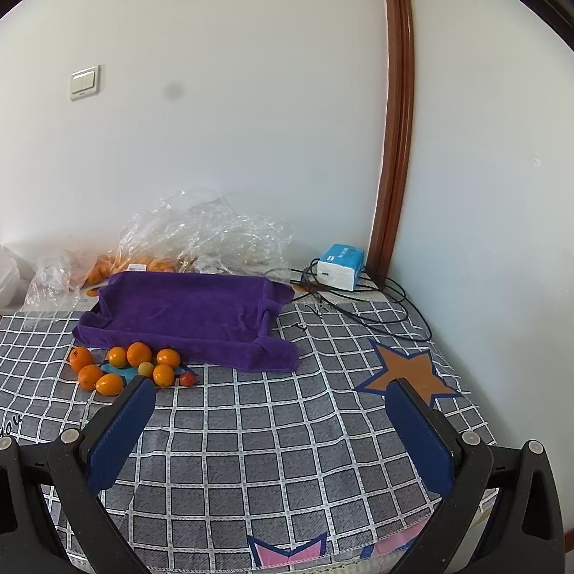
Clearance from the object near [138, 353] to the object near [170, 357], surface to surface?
1.3 centimeters

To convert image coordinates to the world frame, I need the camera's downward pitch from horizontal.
31°

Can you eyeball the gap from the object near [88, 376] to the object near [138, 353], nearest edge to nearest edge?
4.4 centimeters

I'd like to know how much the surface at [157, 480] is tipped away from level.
0°

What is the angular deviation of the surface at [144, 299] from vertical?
87°

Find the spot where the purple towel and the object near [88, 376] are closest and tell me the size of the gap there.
5.7 centimeters

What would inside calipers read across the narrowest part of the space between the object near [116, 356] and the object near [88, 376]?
2.7 centimeters

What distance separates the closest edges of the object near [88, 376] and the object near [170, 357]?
8.8 centimeters

